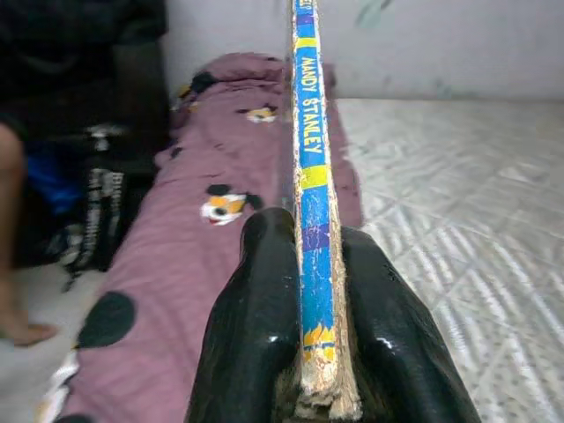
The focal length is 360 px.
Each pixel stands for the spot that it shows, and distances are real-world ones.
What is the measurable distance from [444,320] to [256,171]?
1.592ft

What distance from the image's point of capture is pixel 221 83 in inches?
47.29

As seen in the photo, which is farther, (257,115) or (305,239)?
(257,115)

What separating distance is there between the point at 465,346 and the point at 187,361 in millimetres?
369

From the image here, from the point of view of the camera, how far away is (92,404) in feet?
1.302

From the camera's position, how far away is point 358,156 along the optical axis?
0.931m

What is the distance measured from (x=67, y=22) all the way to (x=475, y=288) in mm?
1013

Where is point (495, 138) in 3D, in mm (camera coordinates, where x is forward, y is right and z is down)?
(1047, 623, -213)

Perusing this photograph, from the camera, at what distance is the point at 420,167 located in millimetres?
890

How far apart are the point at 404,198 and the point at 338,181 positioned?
0.482ft

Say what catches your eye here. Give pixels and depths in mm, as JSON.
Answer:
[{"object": "thin book", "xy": [310, 189], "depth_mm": 82}]

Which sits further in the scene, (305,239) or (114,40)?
(114,40)

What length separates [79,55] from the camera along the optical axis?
34.63 inches

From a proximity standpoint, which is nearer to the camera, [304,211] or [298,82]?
[304,211]

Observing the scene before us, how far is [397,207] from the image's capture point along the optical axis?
0.750 metres

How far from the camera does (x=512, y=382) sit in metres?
0.448

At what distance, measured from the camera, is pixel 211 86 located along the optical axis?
120.2 centimetres

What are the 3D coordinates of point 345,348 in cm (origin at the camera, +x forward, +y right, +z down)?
(6.3, 1.1, 2.4)
